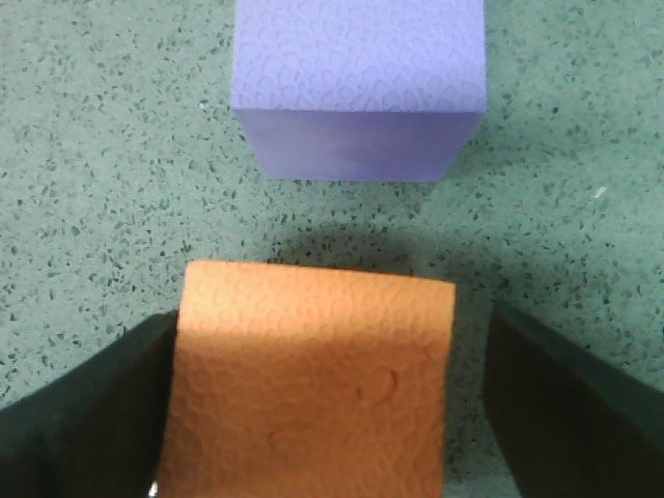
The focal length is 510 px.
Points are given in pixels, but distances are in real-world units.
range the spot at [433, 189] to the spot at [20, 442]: 14.2 centimeters.
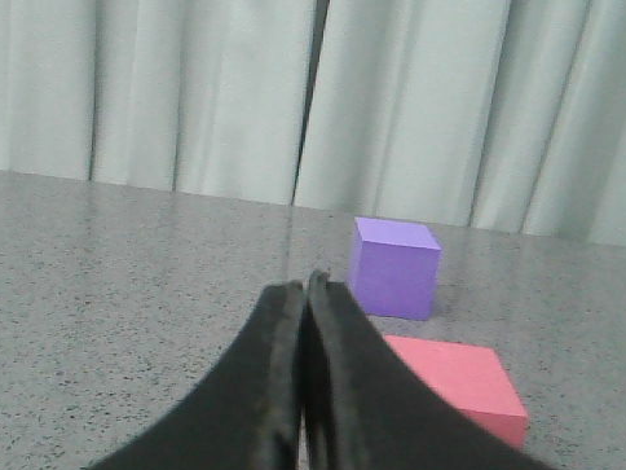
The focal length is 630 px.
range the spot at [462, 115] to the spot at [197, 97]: 30.5 centimeters.
